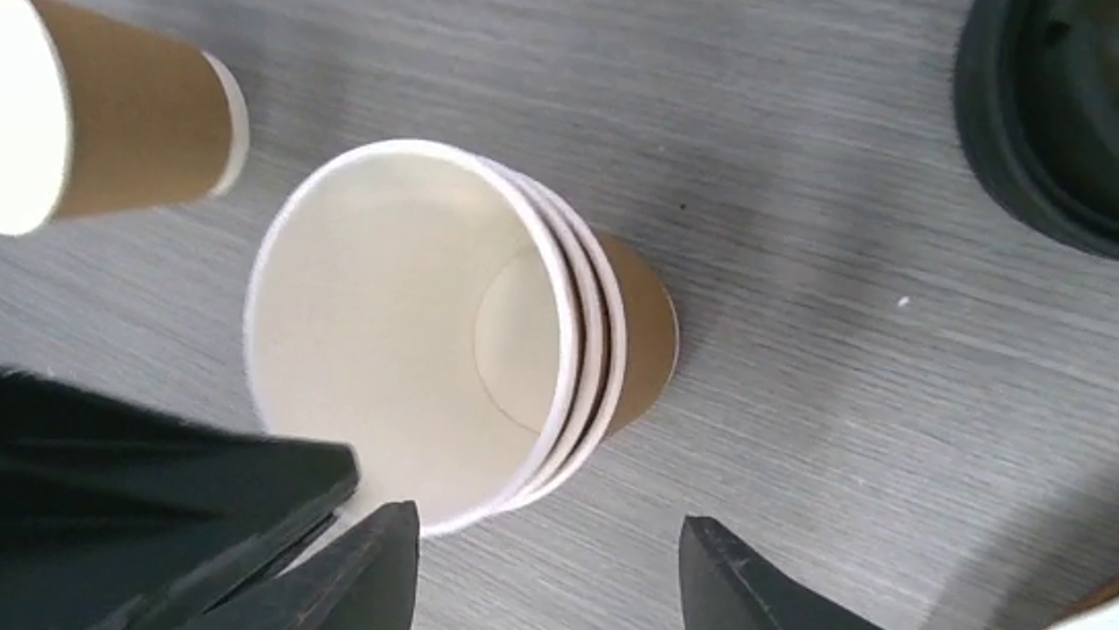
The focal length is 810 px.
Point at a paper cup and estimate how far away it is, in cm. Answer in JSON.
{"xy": [56, 108], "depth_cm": 26.4}
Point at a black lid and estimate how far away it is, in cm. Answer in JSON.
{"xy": [1085, 64], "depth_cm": 15.1}
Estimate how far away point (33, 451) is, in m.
0.156
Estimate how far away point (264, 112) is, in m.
0.340
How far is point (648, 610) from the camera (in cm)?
31.5
